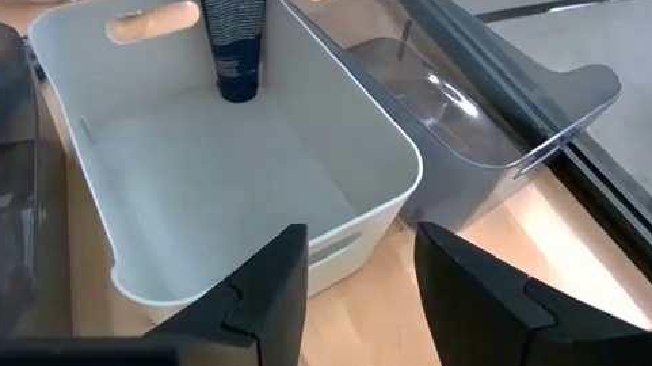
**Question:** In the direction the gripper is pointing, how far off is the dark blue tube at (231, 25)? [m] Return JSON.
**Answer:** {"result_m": 0.195}

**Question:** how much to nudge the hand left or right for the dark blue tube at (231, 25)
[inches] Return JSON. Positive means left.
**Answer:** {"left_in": 2.8}

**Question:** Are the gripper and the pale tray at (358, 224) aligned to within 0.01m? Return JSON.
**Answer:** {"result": false}

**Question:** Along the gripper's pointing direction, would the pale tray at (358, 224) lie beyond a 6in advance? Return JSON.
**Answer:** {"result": false}

